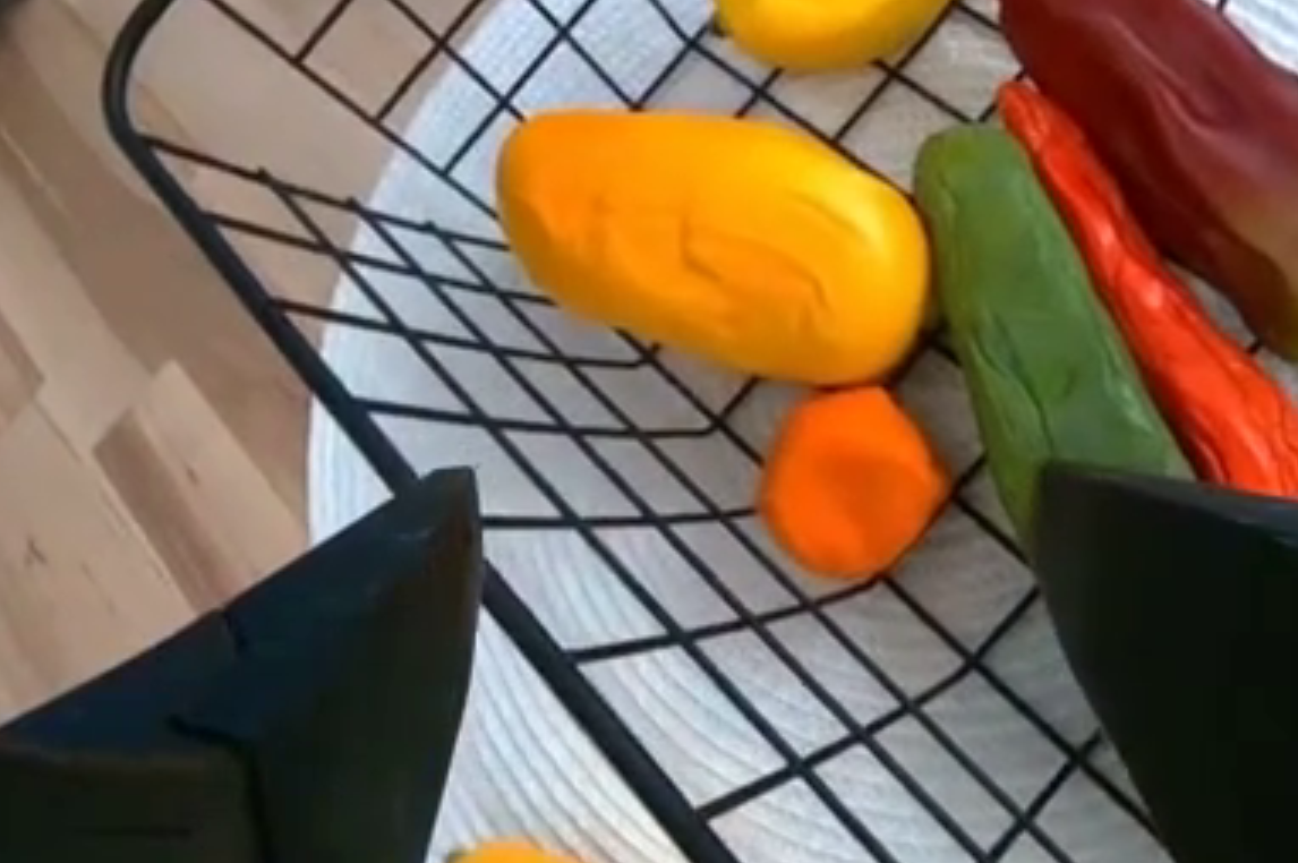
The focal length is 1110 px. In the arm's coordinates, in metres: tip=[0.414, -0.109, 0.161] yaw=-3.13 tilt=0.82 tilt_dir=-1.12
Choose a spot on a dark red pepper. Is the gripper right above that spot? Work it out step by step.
Dark red pepper: pixel (1201, 117)
Going straight down, the gripper lands at: (1014, 639)
Gap right in the image ~ 0.055 m
Gap up in the image ~ 0.103 m
Image right, in the arm's axes = (cos(yaw), sin(yaw)) = (cos(-3.13), sin(-3.13)) = (-1.000, -0.012)
Image up, in the arm's axes = (-sin(yaw), cos(yaw)) = (0.012, -1.000)
Move = gap right * image right + gap up * image up = 0.055 * (-1.000, -0.012) + 0.103 * (0.012, -1.000) = (-0.054, -0.104) m
Goal = tip + move = (0.414, -0.109) + (-0.054, -0.104) = (0.360, -0.213) m
Distance to move = sqrt((-0.054)**2 + (-0.104)**2) = 0.117 m
Lined up (within 0.02 m)? 0.117 >= 0.02, so no
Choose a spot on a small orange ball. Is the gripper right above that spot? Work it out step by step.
Small orange ball: pixel (861, 480)
Going straight down, the gripper lands at: (1014, 639)
Gap right in the image ~ -0.024 m
Gap up in the image ~ 0.031 m
Image right, in the arm's axes = (cos(yaw), sin(yaw)) = (cos(-3.13), sin(-3.13)) = (-1.000, -0.012)
Image up, in the arm's axes = (-sin(yaw), cos(yaw)) = (0.012, -1.000)
Move = gap right * image right + gap up * image up = -0.024 * (-1.000, -0.012) + 0.031 * (0.012, -1.000) = (0.024, -0.031) m
Goal = tip + move = (0.414, -0.109) + (0.024, -0.031) = (0.438, -0.140) m
Distance to move = sqrt(0.024**2 + (-0.031)**2) = 0.039 m
Lined up (within 0.02 m)? 0.039 >= 0.02, so no
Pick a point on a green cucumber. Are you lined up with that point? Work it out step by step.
Green cucumber: pixel (1044, 321)
Going straight down, the gripper lands at: (1014, 639)
Gap right in the image ~ 0.019 m
Gap up in the image ~ 0.060 m
Image right, in the arm's axes = (cos(yaw), sin(yaw)) = (cos(-3.13), sin(-3.13)) = (-1.000, -0.012)
Image up, in the arm's axes = (-sin(yaw), cos(yaw)) = (0.012, -1.000)
Move = gap right * image right + gap up * image up = 0.019 * (-1.000, -0.012) + 0.060 * (0.012, -1.000) = (-0.018, -0.060) m
Goal = tip + move = (0.414, -0.109) + (-0.018, -0.060) = (0.396, -0.169) m
Distance to move = sqrt((-0.018)**2 + (-0.060)**2) = 0.063 m
Lined up (within 0.02 m)? 0.063 >= 0.02, so no
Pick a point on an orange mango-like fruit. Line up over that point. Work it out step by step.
Orange mango-like fruit: pixel (715, 242)
Going straight down, the gripper lands at: (1014, 639)
Gap right in the image ~ -0.046 m
Gap up in the image ~ 0.082 m
Image right, in the arm's axes = (cos(yaw), sin(yaw)) = (cos(-3.13), sin(-3.13)) = (-1.000, -0.012)
Image up, in the arm's axes = (-sin(yaw), cos(yaw)) = (0.012, -1.000)
Move = gap right * image right + gap up * image up = -0.046 * (-1.000, -0.012) + 0.082 * (0.012, -1.000) = (0.047, -0.081) m
Goal = tip + move = (0.414, -0.109) + (0.047, -0.081) = (0.461, -0.190) m
Distance to move = sqrt(0.047**2 + (-0.081)**2) = 0.094 m
Lined up to begin with (within 0.02 m)? 0.094 >= 0.02, so no
